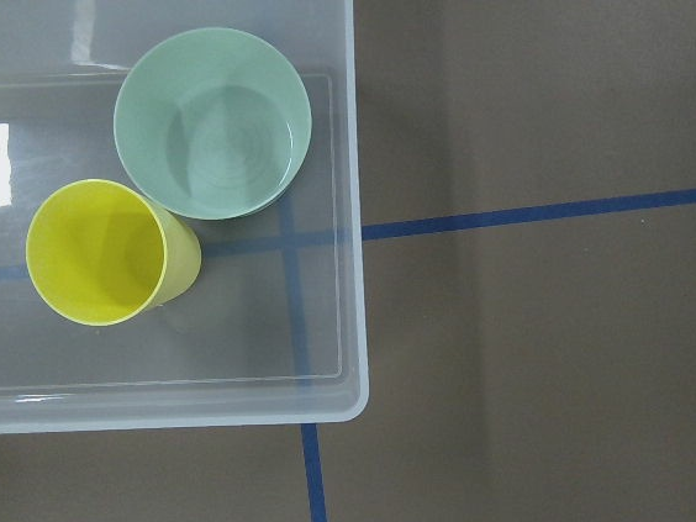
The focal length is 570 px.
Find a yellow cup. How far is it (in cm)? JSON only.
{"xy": [110, 256], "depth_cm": 37.0}
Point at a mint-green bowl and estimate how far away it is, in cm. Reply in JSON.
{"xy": [214, 116], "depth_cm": 39.2}
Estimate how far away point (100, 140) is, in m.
0.39
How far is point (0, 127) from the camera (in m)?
0.39
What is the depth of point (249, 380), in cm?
38.3
